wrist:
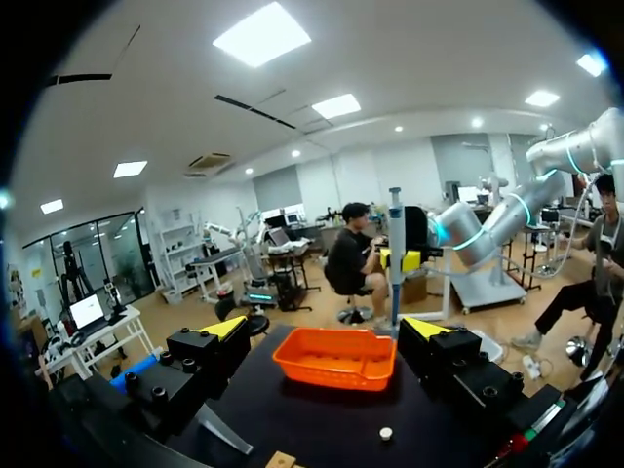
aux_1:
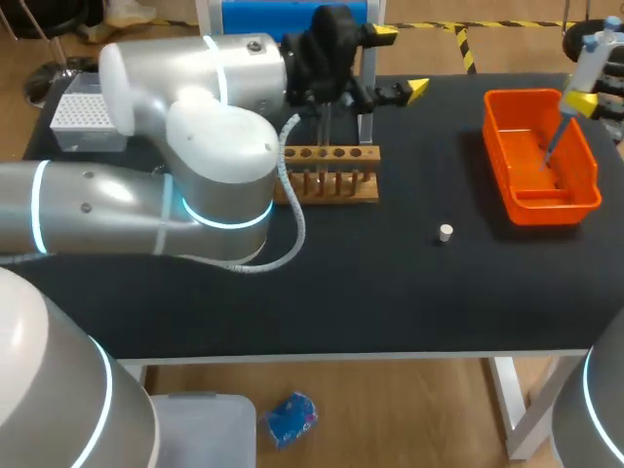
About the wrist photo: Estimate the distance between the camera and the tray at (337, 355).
0.55 m.
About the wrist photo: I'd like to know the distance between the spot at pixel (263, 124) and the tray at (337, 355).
3.17 m.
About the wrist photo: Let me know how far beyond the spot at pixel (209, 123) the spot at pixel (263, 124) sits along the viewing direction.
0.59 m.
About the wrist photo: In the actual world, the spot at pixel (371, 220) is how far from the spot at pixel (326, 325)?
2.40 m.
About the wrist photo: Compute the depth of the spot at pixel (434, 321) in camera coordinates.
1.67 m.
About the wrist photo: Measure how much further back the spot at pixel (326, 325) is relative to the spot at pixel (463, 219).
1.61 m.
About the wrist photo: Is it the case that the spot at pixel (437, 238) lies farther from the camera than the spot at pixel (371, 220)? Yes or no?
No.
